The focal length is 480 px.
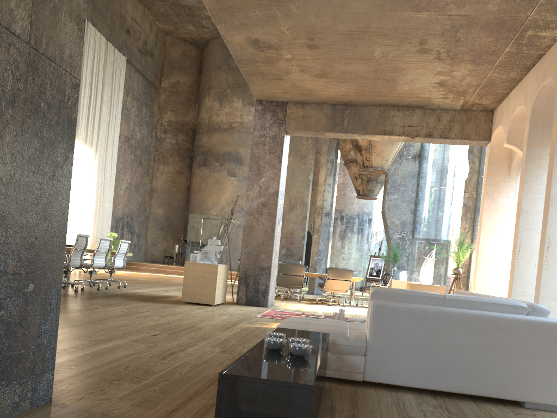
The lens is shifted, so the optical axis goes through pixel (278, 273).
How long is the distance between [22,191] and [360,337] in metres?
2.33

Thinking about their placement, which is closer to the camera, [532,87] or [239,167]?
[532,87]

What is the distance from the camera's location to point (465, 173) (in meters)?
16.1

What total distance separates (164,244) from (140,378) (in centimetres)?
2167

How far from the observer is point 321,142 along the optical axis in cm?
2258

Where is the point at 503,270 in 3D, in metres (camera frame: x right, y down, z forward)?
(3.96, -0.05, 8.39)

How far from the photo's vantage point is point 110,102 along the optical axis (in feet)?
61.1

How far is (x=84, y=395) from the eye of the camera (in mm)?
2605

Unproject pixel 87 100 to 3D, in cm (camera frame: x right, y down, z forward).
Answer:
(-684, -621, 1715)

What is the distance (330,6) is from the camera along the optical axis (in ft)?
18.2

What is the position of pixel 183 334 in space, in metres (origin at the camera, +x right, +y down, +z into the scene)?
(-0.99, 0.63, 4.96)

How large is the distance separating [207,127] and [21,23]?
22403 millimetres

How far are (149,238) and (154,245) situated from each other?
0.43 m

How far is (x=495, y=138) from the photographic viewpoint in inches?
327

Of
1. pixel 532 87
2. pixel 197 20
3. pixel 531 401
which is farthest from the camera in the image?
pixel 197 20

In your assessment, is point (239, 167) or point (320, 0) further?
point (239, 167)

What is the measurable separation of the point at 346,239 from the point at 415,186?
7375 millimetres

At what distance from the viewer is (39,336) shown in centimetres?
229

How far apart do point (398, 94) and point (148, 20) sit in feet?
58.3

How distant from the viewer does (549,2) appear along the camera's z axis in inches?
199

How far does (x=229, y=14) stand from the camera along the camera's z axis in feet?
19.5

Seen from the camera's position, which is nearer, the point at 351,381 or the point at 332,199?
the point at 351,381

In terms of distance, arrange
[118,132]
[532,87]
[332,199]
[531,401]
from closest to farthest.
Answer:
1. [531,401]
2. [532,87]
3. [332,199]
4. [118,132]
